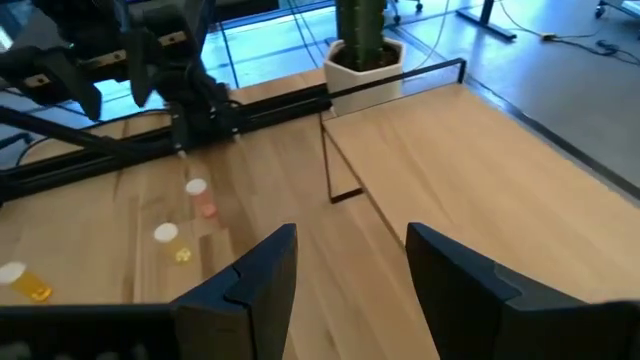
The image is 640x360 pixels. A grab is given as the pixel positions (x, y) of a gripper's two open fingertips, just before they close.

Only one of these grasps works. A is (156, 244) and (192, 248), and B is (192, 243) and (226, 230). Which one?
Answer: A

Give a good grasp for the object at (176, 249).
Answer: [[157, 255], [189, 233]]

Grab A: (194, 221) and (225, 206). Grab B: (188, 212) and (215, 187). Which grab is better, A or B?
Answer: B

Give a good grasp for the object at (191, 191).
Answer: [[187, 206], [217, 192]]

